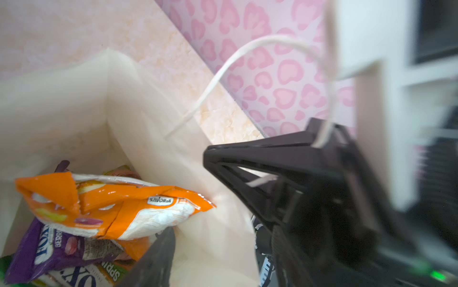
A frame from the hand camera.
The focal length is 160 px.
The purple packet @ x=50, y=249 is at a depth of 15.9 cm.
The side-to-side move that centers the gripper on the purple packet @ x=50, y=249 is 17.1 cm left.
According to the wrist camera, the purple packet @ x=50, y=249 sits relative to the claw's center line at 7.2 cm down.
